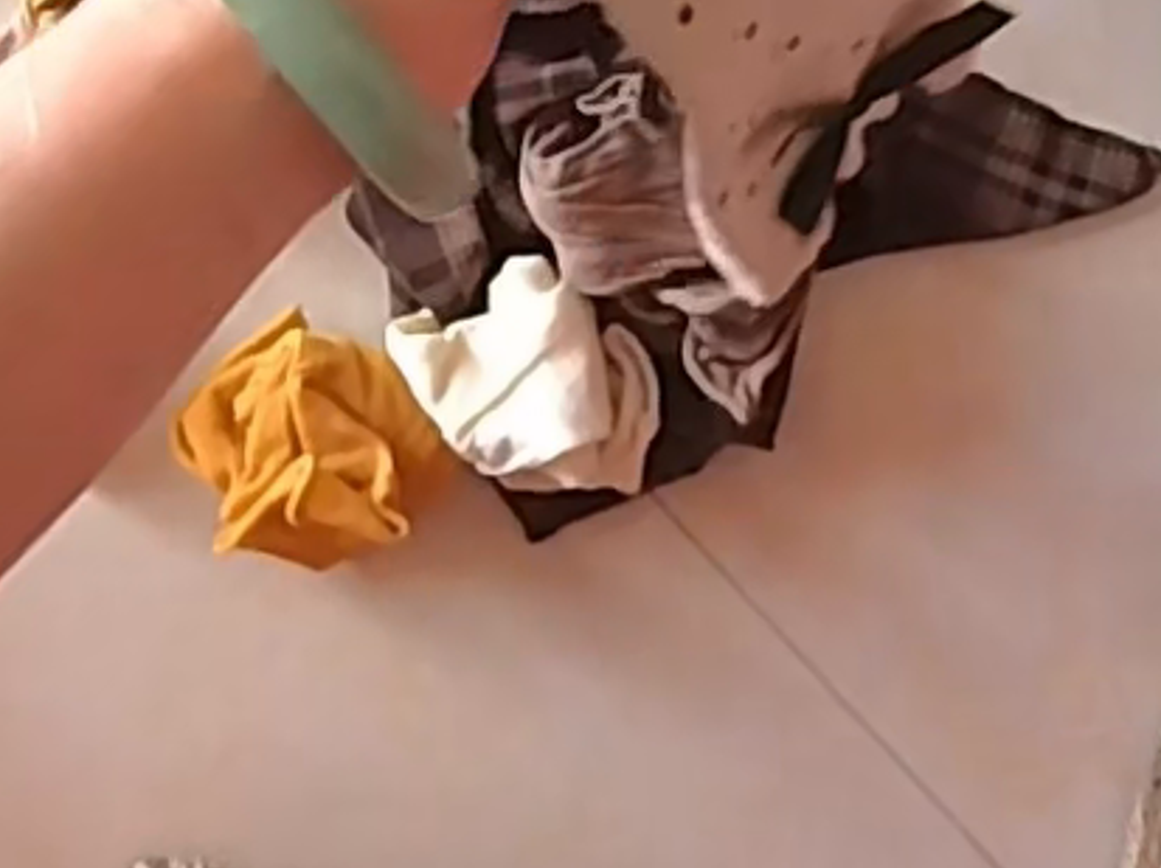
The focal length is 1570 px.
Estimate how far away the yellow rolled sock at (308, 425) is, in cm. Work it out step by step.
Endpoints: (248, 338), (385, 546)
True size ≈ 7.7 cm
Apparent size = √((385 − 248)² + (546 − 338)²) = 249 px
Distance = focal length × true size ÷ apparent size = 1570 × 7.7 ÷ 249 = 48.6 cm
